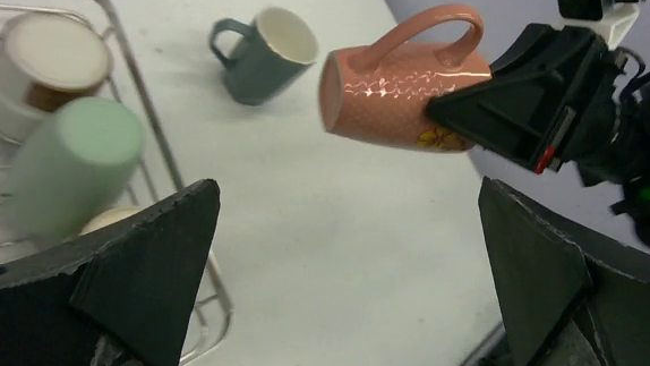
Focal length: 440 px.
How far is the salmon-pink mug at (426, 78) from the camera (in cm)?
29.5
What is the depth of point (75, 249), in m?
0.086
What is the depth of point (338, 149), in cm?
62.5
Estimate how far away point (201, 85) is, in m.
0.524
